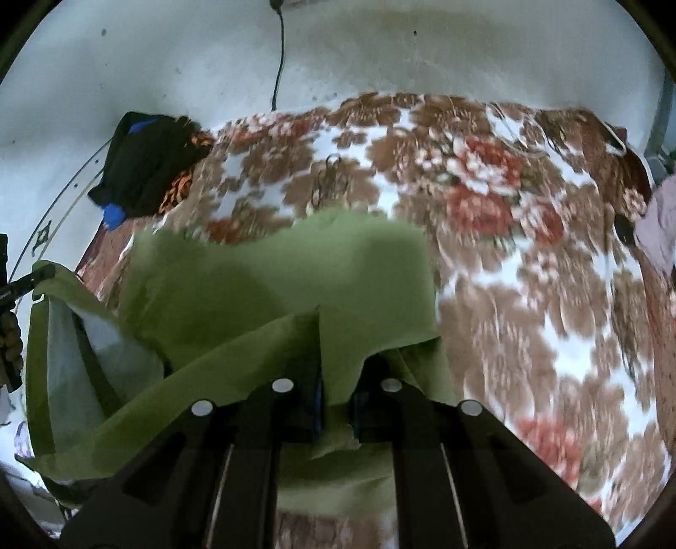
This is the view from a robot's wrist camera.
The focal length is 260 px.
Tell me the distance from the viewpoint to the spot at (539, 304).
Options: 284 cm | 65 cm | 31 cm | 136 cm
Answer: 31 cm
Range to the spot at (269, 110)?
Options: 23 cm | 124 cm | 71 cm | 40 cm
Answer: 71 cm
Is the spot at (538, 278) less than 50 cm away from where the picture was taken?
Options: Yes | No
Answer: Yes
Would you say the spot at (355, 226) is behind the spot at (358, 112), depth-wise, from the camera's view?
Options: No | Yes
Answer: No
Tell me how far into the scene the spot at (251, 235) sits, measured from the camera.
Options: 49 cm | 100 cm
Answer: 49 cm
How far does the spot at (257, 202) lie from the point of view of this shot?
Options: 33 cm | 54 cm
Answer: 54 cm
